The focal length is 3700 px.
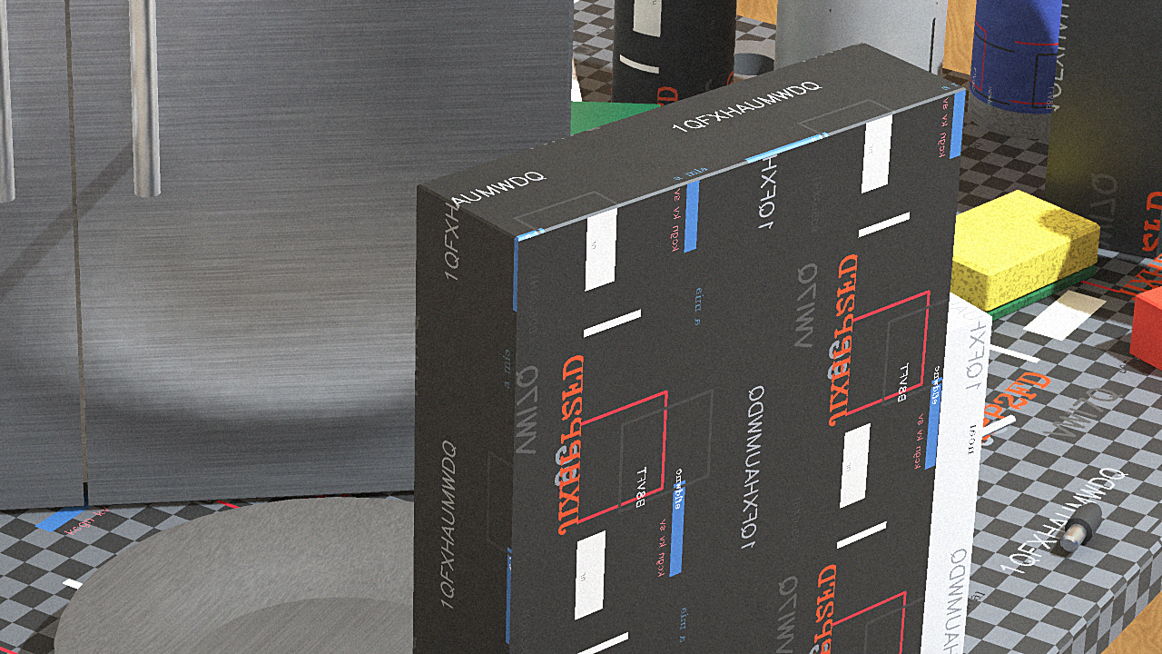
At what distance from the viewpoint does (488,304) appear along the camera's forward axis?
1.263m

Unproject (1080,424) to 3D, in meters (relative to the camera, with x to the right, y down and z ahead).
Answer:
(0.235, 0.046, 1.743)

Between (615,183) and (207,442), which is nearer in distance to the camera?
(615,183)

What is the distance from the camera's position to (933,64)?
1917mm

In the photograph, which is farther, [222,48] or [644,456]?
[222,48]

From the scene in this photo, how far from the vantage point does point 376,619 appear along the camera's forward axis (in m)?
1.563

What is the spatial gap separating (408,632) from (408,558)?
4.7cm

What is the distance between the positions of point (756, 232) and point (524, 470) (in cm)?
12.2

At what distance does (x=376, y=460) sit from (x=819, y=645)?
297mm

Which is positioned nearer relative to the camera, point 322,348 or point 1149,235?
point 322,348

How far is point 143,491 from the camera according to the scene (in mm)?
1644

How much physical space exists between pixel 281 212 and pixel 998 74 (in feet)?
1.869

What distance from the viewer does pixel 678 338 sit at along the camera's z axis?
131.0cm

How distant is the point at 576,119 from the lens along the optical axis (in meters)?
1.919

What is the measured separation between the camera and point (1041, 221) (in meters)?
1.873

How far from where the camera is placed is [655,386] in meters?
1.312

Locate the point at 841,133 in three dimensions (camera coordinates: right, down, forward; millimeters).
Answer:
(94, -69, 1328)
